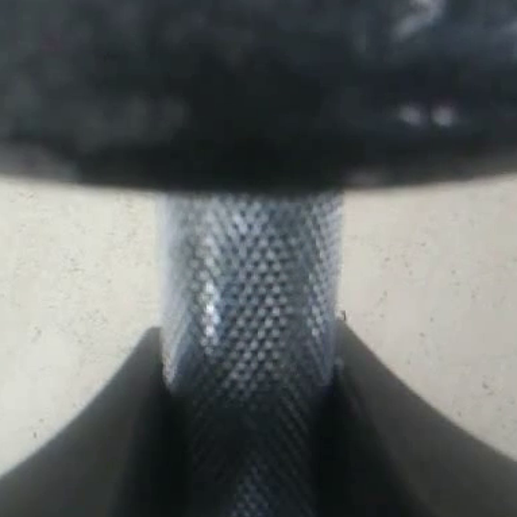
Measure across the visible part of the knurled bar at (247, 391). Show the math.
Real size: about 2.3 cm
Opposite edges: (168, 390), (326, 393)
Apparent size = sqrt((326 - 168)^2 + (393 - 390)^2) = 158 px
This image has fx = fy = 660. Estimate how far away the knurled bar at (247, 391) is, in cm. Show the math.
Depth = focal length * real size / apparent size = 660 * 2.3 / 158 = 9.6 cm
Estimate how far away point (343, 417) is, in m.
0.093
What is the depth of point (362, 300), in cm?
20.9
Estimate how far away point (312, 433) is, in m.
0.098
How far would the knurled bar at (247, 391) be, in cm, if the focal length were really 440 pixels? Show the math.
Depth = focal length * real size / apparent size = 440 * 2.3 / 158 = 6.4 cm
